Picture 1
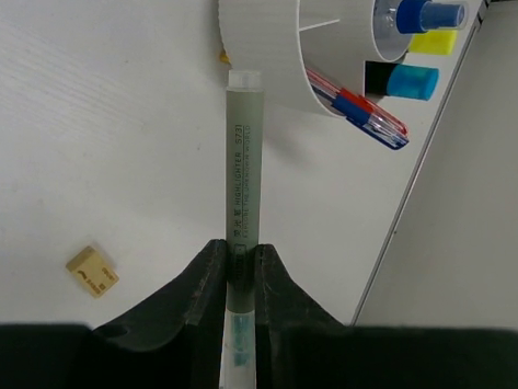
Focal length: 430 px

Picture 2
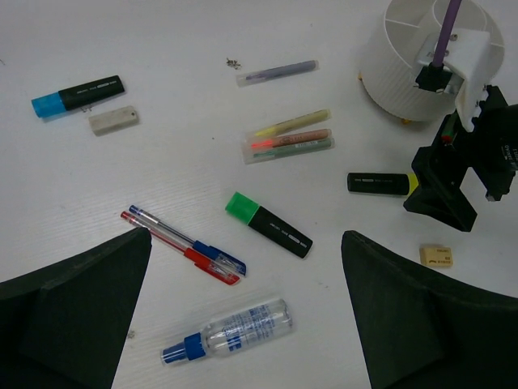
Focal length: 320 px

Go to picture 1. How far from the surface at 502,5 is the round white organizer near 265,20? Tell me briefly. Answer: Estimated: 68.3cm.
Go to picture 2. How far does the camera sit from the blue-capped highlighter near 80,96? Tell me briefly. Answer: Roughly 38.1cm.
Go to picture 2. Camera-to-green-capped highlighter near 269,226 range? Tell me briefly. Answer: 35.3cm or so.
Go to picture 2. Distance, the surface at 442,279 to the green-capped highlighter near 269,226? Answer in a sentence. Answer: They're about 26.8cm apart.
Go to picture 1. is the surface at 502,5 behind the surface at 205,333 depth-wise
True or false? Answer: True
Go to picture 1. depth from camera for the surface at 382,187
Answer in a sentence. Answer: The depth is 60.0cm.
